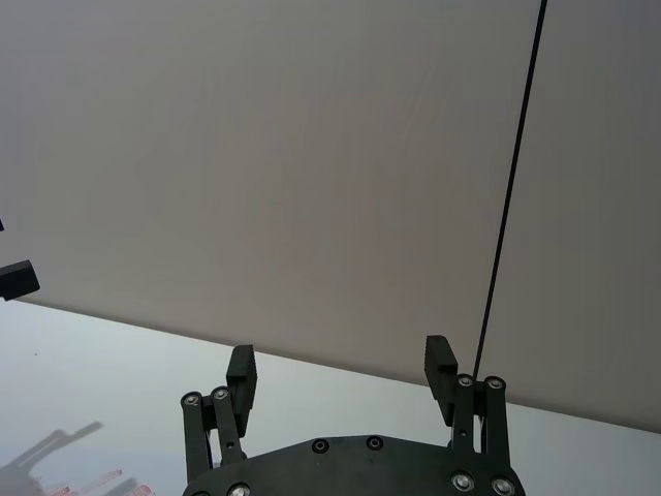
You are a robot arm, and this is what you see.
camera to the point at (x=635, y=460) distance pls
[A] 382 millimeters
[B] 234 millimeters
A
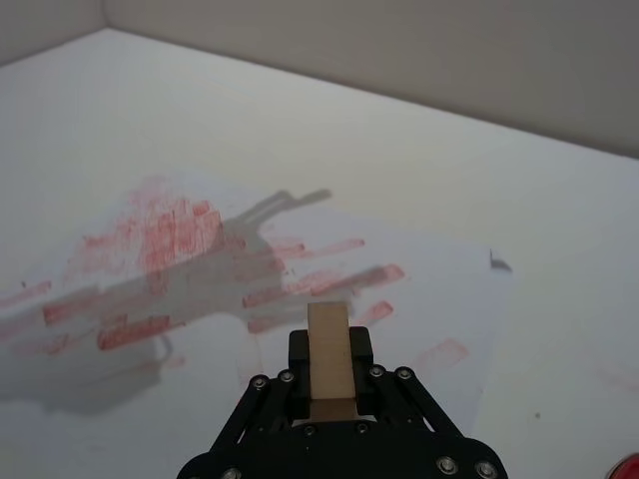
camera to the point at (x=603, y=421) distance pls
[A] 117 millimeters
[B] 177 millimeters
B
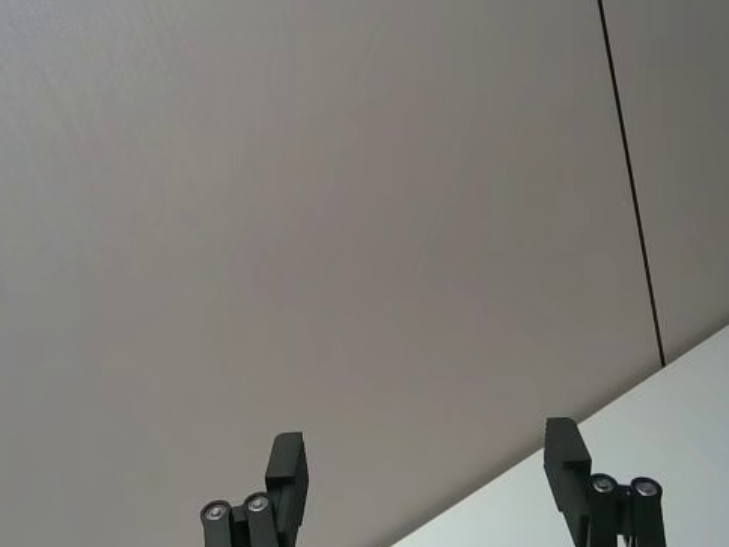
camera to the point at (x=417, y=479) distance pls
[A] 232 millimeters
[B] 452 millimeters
B
